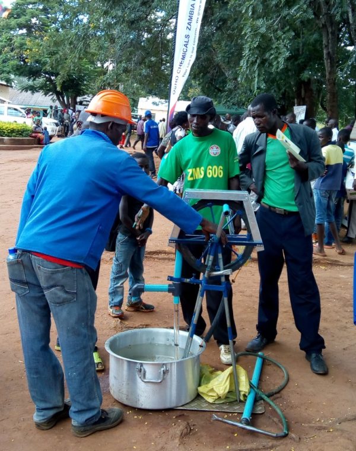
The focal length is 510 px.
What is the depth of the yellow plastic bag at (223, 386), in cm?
349.4
